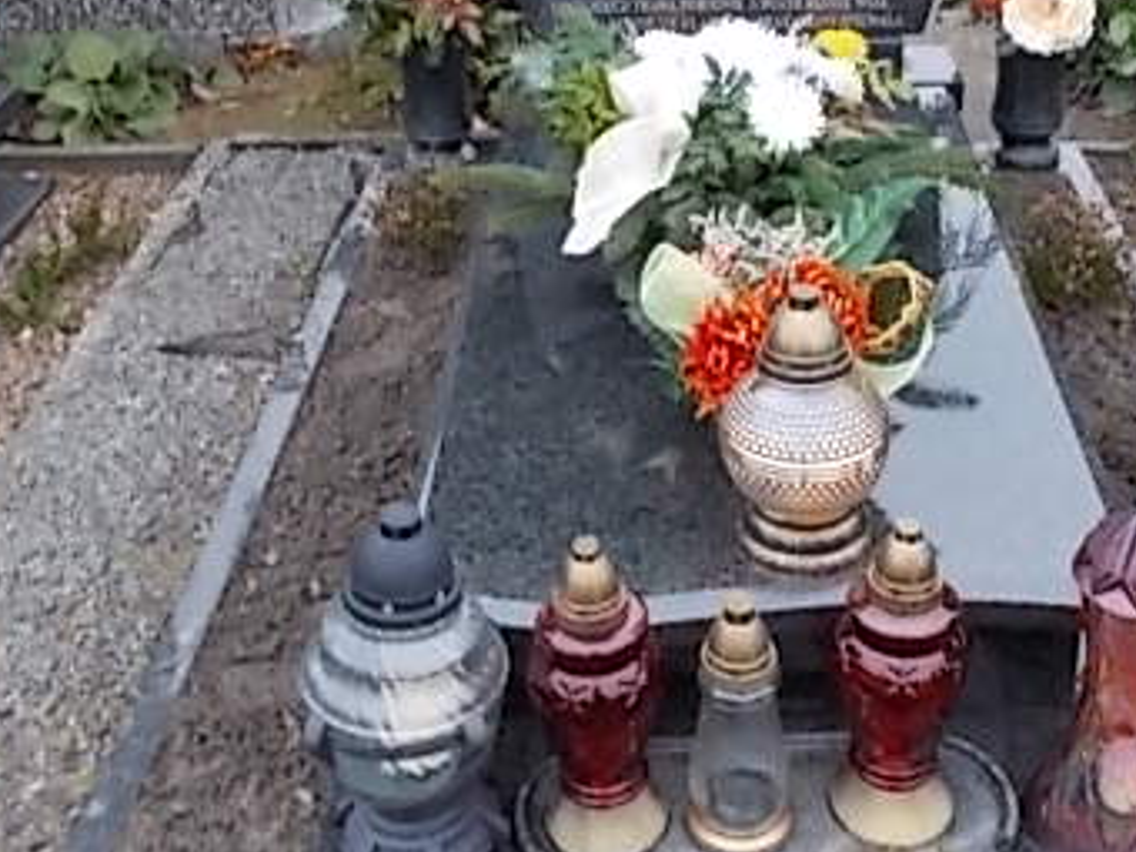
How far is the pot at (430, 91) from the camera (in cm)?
317.1
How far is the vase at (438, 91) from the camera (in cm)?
317.1
